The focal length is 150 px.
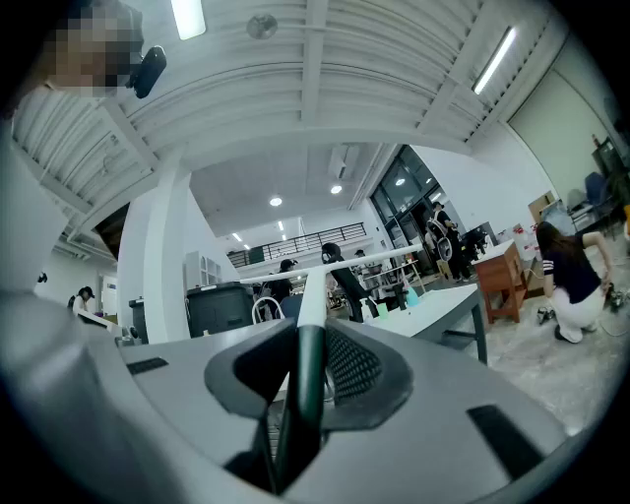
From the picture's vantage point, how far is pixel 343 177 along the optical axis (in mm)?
5628

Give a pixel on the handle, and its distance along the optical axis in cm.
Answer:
[306,341], 9.7 cm

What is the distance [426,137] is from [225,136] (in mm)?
2816

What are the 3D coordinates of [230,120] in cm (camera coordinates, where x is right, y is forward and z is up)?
(-88.3, 117.4, 137.1)

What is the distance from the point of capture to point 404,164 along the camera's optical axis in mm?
4152

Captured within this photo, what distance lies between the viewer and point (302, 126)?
134.0cm

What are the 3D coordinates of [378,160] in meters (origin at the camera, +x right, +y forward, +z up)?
(2.357, 4.671, 3.166)

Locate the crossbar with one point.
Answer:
[327, 268]

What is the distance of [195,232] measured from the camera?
2521 millimetres

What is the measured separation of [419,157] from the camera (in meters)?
3.315

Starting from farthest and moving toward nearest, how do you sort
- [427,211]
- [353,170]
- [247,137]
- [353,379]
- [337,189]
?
1. [337,189]
2. [353,170]
3. [427,211]
4. [247,137]
5. [353,379]

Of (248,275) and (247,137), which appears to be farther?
(248,275)

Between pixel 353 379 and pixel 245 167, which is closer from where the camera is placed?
pixel 353 379

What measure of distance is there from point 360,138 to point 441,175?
10.057ft

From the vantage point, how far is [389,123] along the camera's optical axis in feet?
5.096

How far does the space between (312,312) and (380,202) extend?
22.528 feet

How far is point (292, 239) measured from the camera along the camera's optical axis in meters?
6.549

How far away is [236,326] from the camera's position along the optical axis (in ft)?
3.259

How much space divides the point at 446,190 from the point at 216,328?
5073 millimetres
